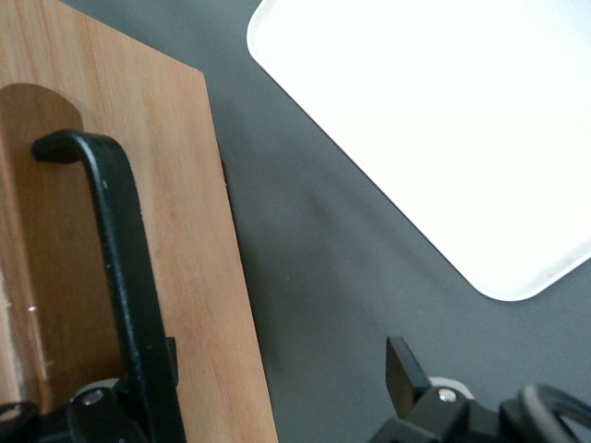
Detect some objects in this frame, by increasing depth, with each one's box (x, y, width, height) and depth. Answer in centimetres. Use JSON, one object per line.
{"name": "wooden box", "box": [0, 0, 276, 443], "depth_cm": 16.1}
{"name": "white plastic tray", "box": [247, 0, 344, 301], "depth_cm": 30.6}

